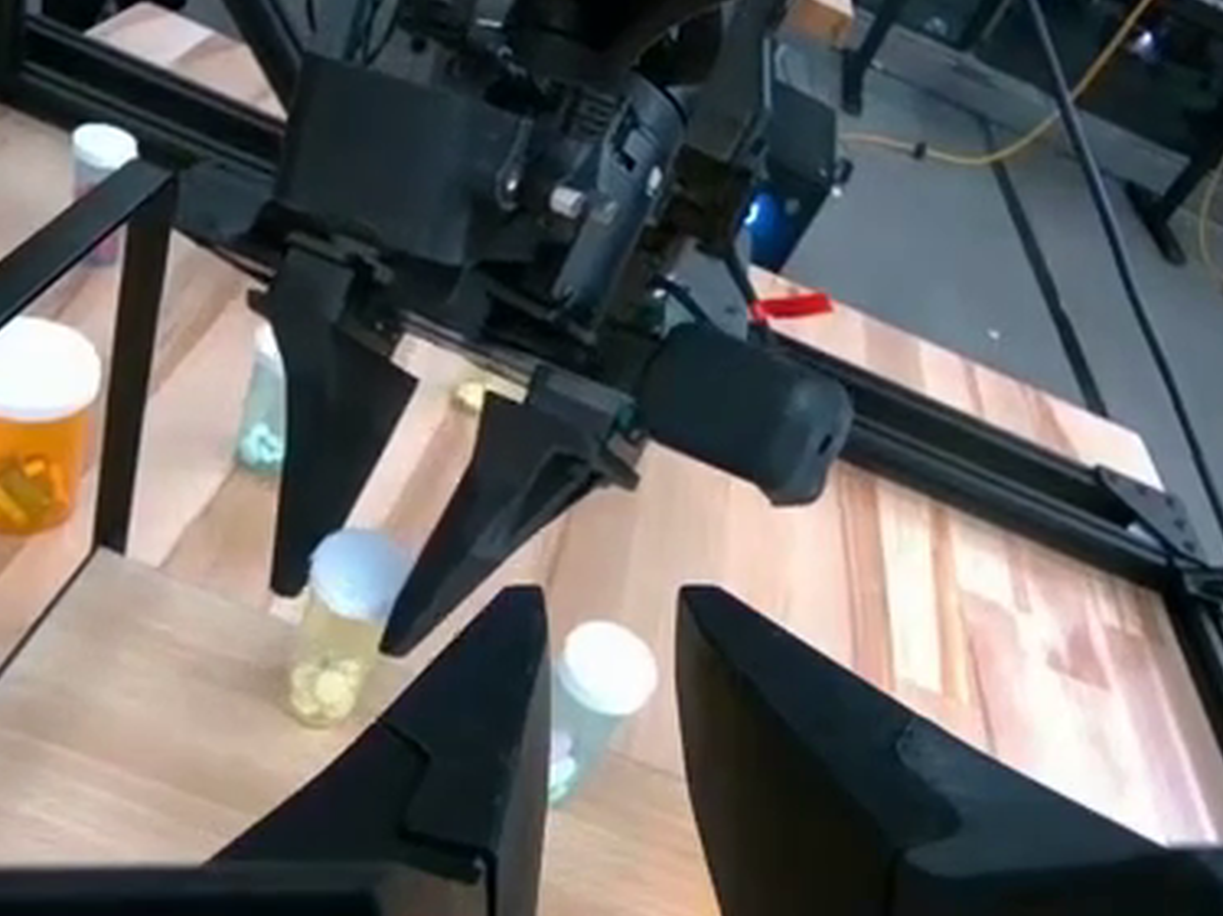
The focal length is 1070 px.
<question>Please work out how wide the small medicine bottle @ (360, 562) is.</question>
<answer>roughly 0.021 metres</answer>
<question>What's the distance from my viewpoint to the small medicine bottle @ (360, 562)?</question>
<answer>roughly 0.278 metres</answer>
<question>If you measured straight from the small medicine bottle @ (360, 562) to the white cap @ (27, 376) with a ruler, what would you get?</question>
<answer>roughly 0.145 metres</answer>
